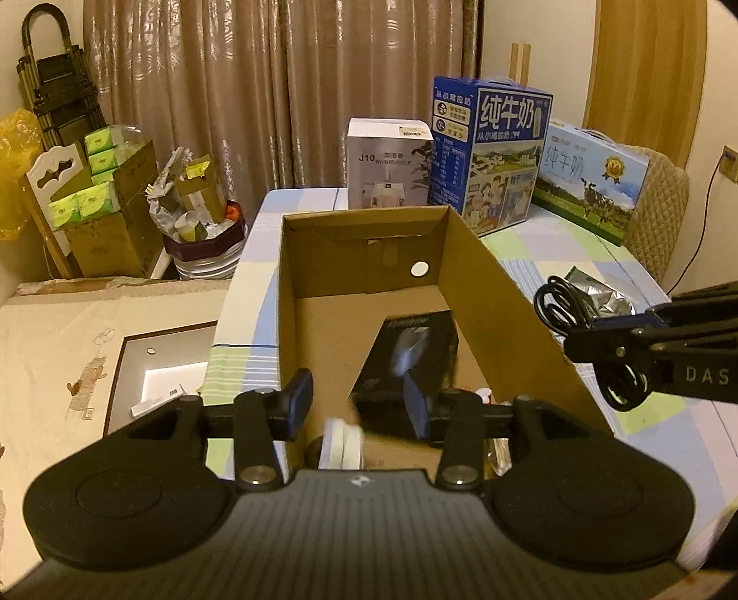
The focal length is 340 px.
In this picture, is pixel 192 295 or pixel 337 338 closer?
pixel 337 338

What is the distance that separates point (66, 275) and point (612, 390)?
1.48 meters

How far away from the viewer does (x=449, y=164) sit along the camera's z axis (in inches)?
20.20

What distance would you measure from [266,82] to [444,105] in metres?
1.14

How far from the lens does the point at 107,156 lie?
37.86 inches

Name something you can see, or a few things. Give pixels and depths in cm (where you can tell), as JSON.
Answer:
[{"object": "open cardboard box", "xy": [485, 276], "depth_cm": 35.3}, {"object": "bin", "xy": [204, 245], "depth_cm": 102.8}, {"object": "blue milk carton", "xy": [489, 152], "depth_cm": 49.1}, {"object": "white charger", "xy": [343, 442]}, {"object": "white carton", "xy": [390, 165], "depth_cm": 51.9}, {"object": "coiled black cable", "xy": [560, 299]}]

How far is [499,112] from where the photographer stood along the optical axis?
1.485 feet

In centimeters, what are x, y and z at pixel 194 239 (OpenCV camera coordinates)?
(-53.3, -16.8, 101.0)

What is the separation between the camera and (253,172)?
1574 millimetres

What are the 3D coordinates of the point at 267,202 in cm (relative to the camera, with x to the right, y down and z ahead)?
(-20.0, -19.0, 70.2)

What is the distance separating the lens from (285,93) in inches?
50.88

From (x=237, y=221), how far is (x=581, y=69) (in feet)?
3.79

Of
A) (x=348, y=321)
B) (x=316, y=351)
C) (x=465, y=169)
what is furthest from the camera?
(x=465, y=169)

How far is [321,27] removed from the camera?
1.15 metres

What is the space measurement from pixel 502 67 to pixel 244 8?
3.598 feet

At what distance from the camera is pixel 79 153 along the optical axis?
0.96 metres

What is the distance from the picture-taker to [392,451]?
305 millimetres

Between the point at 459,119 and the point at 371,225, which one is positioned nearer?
the point at 371,225
